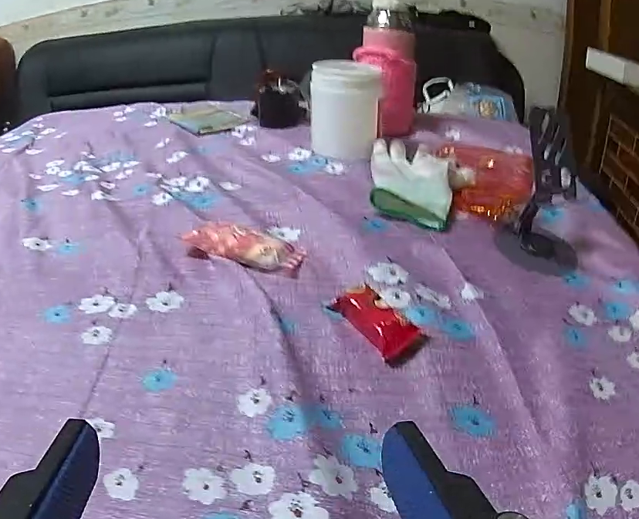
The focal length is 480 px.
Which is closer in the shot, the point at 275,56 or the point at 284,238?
the point at 284,238

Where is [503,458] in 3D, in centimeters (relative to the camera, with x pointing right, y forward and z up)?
(9.8, 21.6, -9.8)

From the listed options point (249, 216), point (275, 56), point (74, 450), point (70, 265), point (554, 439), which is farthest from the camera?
point (275, 56)

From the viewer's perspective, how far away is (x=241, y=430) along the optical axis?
22.6 centimetres

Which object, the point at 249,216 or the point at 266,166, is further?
the point at 266,166

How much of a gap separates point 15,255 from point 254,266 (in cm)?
21.7

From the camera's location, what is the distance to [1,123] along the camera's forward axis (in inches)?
57.42

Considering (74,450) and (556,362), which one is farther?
(556,362)

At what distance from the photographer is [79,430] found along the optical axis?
0.095 m

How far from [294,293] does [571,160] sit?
0.876 feet

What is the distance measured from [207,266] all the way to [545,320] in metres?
0.254

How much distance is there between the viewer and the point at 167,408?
23.5 cm

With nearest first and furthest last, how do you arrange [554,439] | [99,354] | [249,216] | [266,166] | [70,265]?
[554,439]
[99,354]
[70,265]
[249,216]
[266,166]

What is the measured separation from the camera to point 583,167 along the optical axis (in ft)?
4.059

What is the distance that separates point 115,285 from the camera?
329mm

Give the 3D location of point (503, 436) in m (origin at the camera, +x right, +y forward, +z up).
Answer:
(0.102, 0.228, -0.091)

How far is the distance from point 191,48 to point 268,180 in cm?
125.9

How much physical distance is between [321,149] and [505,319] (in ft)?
1.036

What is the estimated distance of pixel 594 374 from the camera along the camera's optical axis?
269mm

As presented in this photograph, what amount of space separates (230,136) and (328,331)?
404 mm

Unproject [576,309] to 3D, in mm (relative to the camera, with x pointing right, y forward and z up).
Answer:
(200, 327, -34)

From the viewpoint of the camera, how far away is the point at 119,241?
374 millimetres

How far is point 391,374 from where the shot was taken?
10.47 inches
